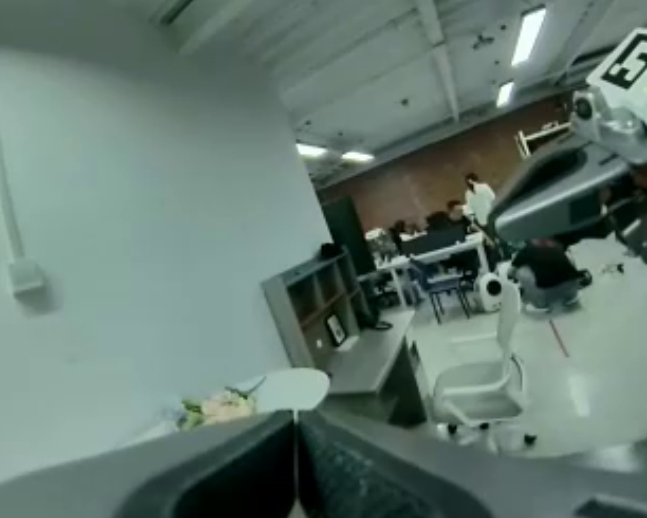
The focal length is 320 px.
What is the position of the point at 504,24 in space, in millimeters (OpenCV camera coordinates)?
(1950, -2452, 2675)

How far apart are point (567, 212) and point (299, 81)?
3032mm

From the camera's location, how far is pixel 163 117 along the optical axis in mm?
1267

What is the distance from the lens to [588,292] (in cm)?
279.4

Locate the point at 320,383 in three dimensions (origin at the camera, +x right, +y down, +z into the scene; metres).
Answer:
(-0.006, 0.364, 0.893)

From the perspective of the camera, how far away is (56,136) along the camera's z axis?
2.694 ft

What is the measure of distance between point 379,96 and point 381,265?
7.259ft

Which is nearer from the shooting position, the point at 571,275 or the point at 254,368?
the point at 254,368

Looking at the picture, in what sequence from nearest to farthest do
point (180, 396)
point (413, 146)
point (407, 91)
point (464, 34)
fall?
point (180, 396) < point (464, 34) < point (407, 91) < point (413, 146)

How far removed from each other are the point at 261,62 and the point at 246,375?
2237mm

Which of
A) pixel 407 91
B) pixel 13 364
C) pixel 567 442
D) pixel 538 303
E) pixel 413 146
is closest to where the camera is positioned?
pixel 13 364

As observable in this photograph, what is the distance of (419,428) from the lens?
1.91 metres

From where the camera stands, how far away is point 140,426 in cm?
85.8

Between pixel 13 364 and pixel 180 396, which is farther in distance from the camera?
pixel 180 396

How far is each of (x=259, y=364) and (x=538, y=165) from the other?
138.1 centimetres

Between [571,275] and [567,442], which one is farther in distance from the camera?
[571,275]

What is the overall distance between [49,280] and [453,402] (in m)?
1.66

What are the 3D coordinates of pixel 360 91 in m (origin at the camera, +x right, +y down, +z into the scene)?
(0.450, -1.939, 3.437)

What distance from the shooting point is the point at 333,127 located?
13.955 ft

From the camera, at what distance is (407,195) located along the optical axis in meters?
4.99

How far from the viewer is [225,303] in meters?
1.33

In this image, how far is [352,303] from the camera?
86.02 inches

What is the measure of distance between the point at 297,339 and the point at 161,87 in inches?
55.08
